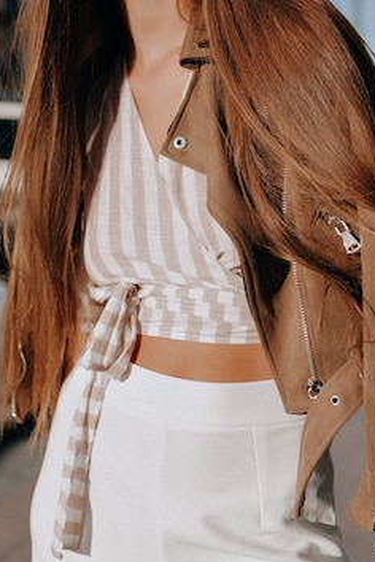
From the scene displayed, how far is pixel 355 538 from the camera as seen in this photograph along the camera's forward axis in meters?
3.98

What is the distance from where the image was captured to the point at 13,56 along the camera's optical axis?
6.63 ft

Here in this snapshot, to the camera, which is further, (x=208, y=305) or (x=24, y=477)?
(x=24, y=477)

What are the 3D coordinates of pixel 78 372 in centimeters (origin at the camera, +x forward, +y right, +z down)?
(158, -17, 14)

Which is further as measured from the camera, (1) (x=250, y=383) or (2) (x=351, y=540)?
(2) (x=351, y=540)

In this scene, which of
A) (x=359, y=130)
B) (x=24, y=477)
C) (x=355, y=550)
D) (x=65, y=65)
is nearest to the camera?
(x=359, y=130)

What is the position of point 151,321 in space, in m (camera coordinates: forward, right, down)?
(1.52, -0.05, 0.06)

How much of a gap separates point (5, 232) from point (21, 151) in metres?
0.17

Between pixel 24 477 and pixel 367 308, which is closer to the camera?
pixel 367 308

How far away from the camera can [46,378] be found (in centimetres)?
177

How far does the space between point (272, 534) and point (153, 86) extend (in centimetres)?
72

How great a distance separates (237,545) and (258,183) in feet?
1.64

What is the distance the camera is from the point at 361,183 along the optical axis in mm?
1302

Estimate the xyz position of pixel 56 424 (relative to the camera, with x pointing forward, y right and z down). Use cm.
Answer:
(160, -21, 23)

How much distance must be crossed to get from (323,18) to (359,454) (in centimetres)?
388

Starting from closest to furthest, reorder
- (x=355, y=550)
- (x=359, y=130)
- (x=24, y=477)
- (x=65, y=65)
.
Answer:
(x=359, y=130) < (x=65, y=65) < (x=355, y=550) < (x=24, y=477)

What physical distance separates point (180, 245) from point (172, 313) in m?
0.10

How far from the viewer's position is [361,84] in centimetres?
133

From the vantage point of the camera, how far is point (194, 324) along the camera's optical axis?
1.47m

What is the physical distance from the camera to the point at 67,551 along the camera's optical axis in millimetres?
1523

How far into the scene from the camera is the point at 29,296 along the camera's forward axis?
69.2 inches

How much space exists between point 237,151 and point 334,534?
1.90 feet

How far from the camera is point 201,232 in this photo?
4.85 feet
